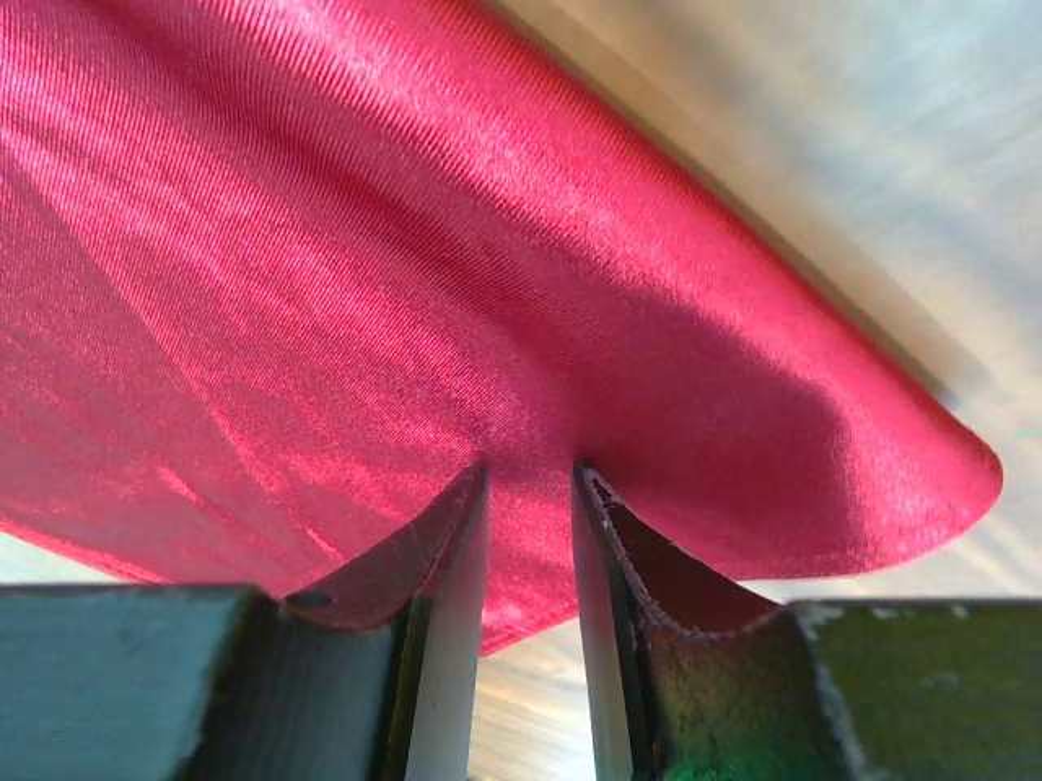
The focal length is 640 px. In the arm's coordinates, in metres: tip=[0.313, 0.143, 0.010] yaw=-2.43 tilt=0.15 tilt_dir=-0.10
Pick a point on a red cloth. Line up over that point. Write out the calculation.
Red cloth: at (334, 251)
Going straight down, the gripper lands at: (528, 474)
Error right in the image ≈ -0.034 m
Error up in the image ≈ 0.057 m
Image right, in the arm's axes = (cos(yaw), sin(yaw)) = (cos(-2.43), sin(-2.43)) = (-0.757, -0.653)
Image up, in the arm's axes = (-sin(yaw), cos(yaw)) = (0.653, -0.757)
Move = error right · image right + error up · image up = -0.034 · (-0.757, -0.653) + 0.057 · (0.653, -0.757) = (0.063, -0.021) m
New position = tip + move = (0.313, 0.143) + (0.063, -0.021) = (0.376, 0.122) m
Length of the move = √(0.063² + (-0.021)²) = 0.066 m
Lined up to begin with (within 0.02 m)? 0.066 ≥ 0.02, so no
